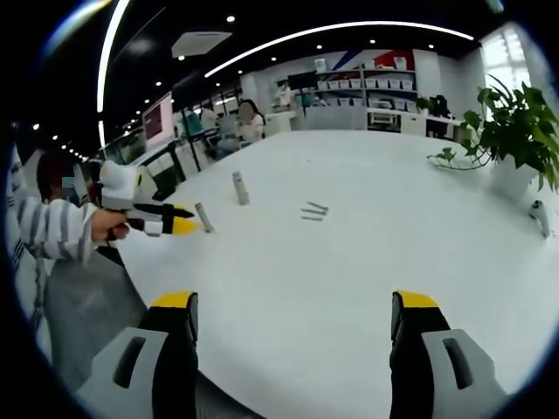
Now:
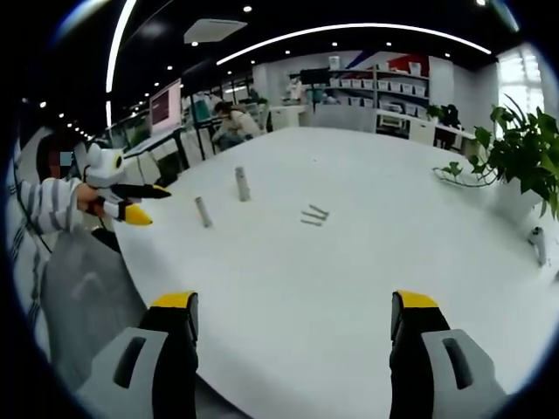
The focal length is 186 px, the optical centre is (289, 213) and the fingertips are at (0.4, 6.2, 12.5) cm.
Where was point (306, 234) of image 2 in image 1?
[306, 232]
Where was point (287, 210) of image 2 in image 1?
[286, 211]
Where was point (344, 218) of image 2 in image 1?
[343, 213]
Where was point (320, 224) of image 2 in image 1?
[320, 219]
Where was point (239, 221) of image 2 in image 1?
[240, 224]
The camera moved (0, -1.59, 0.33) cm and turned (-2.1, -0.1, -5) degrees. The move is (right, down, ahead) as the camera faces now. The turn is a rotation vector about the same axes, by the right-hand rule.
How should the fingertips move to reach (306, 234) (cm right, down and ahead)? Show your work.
Same point in image 1: (306, 232)
Lens distortion: small
Corrected for the turn = (306, 232) rotated by (2.1, 0.1, 5) degrees = (305, 227)
Shift in y = 227 - 234 = -7 px, too small to triangulate
Estimated depth ≈ 30.6 cm
Right of the camera ≈ 3.0 cm
Down from the camera ≈ 3.6 cm
From the fingertips = (right, down, depth) - fingertips = (3.0, 3.6, 30.6) - (0.4, 6.2, 12.5) = (2.6, -2.6, 18.1) cm
Would closing now pinch that exact spot? no
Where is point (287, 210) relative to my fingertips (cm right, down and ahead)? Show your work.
Same point in image 1: (286, 211)
Lens distortion: small
Corrected for the turn = (286, 211) rotated by (2.1, 0.1, 5) degrees = (287, 204)
Shift in y = 204 - 210 = -6 px, too small to triangulate
Estimated depth ≈ 36.7 cm
Right of the camera ≈ -0.2 cm
Down from the camera ≈ -0.5 cm
From the fingertips = (right, down, depth) - fingertips = (-0.2, -0.5, 36.7) - (0.4, 6.2, 12.5) = (-0.6, -6.7, 24.2) cm
Would closing now pinch that exact spot? no
